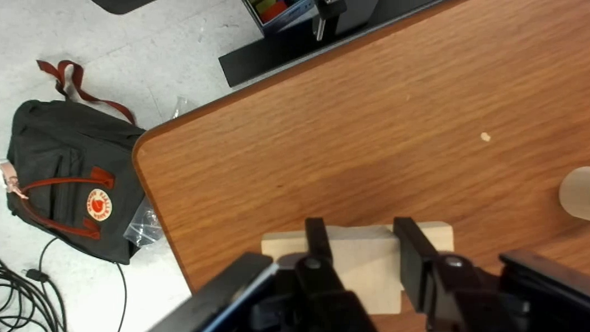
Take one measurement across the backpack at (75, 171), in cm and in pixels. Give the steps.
Actual size ≈ 29.4 cm
Edges: (66, 243), (84, 105)
Size in pixels = √((84 - 66)² + (243 - 105)²) = 139 px
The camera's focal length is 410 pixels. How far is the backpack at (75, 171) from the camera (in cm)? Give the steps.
Depth = focal length × actual size / size in pixels = 410 × 29.4 / 139 = 86.7 cm
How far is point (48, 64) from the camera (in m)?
0.916
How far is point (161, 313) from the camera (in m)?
1.012
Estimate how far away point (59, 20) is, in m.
0.913
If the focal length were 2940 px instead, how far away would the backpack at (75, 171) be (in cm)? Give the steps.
Depth = focal length × actual size / size in pixels = 2940 × 29.4 / 139 = 621.8 cm
